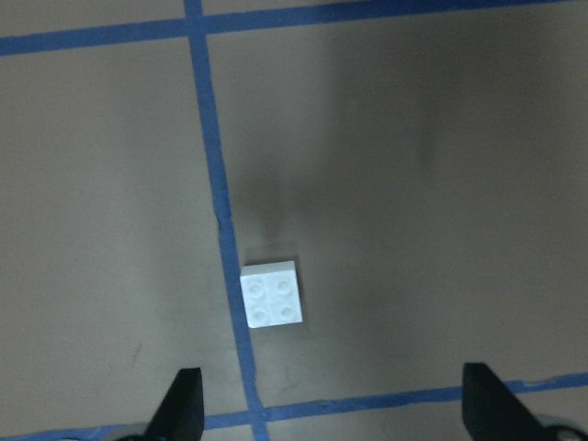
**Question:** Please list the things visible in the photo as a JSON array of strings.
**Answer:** ["small pale block with round studs", "blue tape lines", "dark gripper fingers"]

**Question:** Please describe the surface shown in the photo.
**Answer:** It is a plain, flat, greyish-brown surface marked with lines of blue tape.

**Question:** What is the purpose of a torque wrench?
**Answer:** A torque wrench is used to tighten a fastener to a specified torque.

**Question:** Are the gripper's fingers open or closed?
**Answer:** Open, spread apart

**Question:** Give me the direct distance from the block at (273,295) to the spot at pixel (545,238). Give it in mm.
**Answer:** about 169 millimeters

